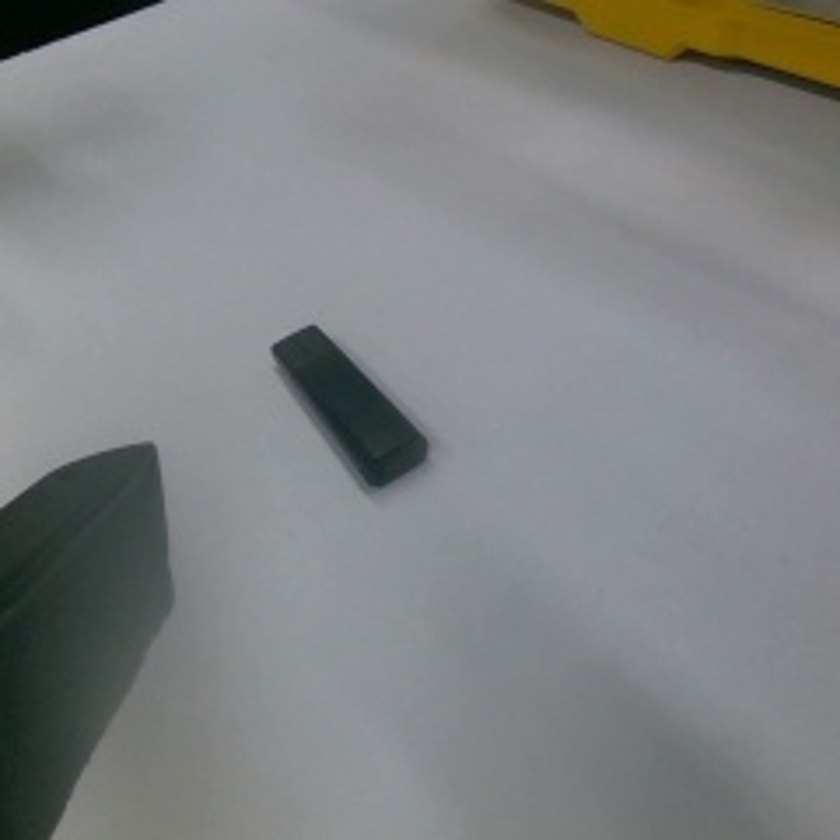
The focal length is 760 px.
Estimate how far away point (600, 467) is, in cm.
18.8
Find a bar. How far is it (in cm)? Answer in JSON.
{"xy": [348, 400], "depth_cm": 20.4}
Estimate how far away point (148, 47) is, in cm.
41.9
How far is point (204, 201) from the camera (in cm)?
30.1
